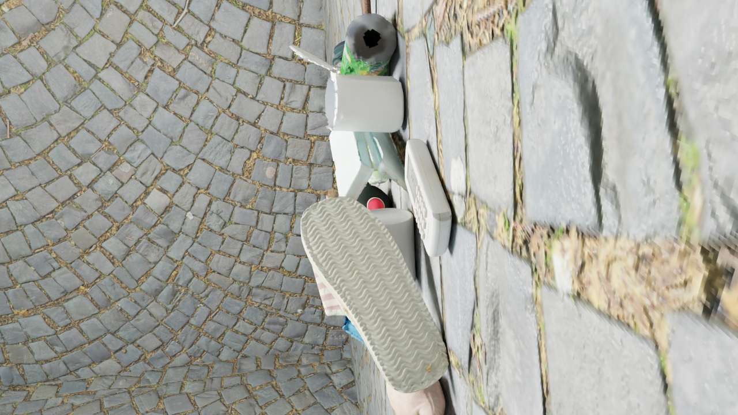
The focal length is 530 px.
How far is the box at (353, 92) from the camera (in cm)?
70.3
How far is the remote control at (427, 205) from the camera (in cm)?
57.1
